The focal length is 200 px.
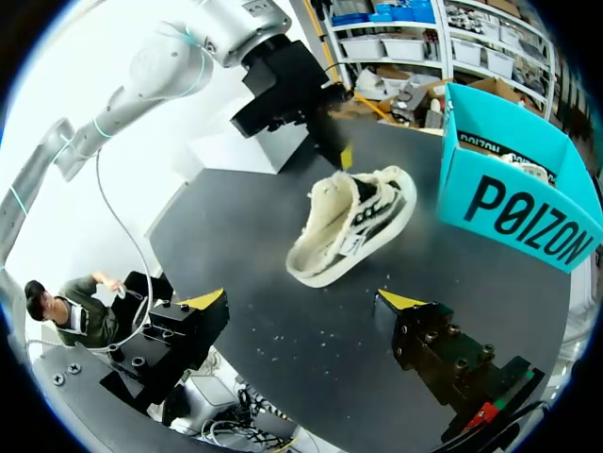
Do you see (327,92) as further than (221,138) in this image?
No

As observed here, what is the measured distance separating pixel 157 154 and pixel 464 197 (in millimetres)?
1688

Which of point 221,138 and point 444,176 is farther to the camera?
point 221,138

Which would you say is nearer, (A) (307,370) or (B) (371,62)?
(A) (307,370)

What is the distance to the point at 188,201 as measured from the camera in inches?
23.81

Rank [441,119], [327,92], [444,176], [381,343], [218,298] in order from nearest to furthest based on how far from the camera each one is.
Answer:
1. [218,298]
2. [327,92]
3. [381,343]
4. [444,176]
5. [441,119]

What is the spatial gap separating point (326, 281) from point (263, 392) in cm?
21.3

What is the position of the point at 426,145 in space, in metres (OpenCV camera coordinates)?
(0.304, -0.194, 0.394)

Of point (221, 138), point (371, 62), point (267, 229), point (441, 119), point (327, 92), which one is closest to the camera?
point (327, 92)

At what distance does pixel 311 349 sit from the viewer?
0.253 metres

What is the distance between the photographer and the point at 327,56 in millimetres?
1554

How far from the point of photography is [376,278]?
281 mm

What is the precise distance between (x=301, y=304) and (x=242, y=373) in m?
0.164

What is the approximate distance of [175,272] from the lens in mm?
441

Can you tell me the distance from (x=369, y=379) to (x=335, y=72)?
2.458m

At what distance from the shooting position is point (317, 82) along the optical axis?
17.0cm

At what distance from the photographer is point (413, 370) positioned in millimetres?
185

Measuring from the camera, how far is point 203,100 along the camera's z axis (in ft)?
4.160

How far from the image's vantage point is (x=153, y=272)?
1.347 m

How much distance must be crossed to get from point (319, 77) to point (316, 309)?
30.9cm

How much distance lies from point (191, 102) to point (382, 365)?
6.018ft

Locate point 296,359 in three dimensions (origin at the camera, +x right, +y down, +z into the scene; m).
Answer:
(-0.010, 0.200, 0.250)

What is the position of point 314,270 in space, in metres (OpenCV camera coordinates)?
(0.016, 0.063, 0.273)
